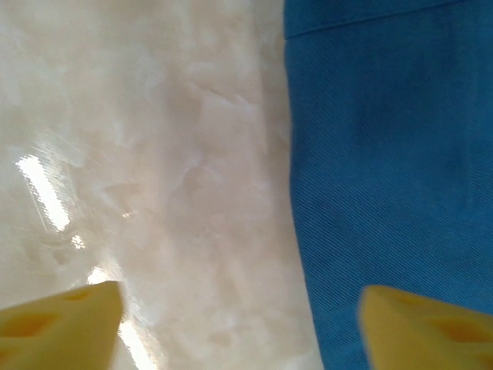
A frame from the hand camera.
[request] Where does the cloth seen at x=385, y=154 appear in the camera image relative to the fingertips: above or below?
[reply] Above.
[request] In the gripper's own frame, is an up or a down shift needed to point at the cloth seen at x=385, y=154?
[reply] Up.
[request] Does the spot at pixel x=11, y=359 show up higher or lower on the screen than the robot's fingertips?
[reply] Lower.
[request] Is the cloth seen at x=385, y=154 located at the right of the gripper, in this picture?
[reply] Yes.
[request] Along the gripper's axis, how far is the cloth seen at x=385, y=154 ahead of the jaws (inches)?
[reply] 2.8 in.
